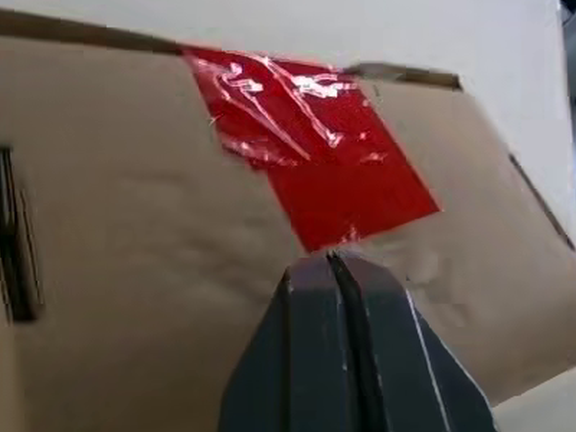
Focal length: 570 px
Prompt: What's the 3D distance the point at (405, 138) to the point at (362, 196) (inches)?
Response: It comes to 1.2 inches.

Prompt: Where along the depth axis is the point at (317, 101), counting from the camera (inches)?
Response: 5.9 inches from the camera.

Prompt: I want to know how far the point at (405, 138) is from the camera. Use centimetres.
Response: Estimated at 15.5 centimetres.

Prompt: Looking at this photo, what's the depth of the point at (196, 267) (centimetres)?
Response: Somewhere near 10.4 centimetres.

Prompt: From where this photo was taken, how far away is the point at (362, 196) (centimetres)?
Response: Close to 13.2 centimetres.

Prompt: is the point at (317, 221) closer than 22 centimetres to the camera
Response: yes

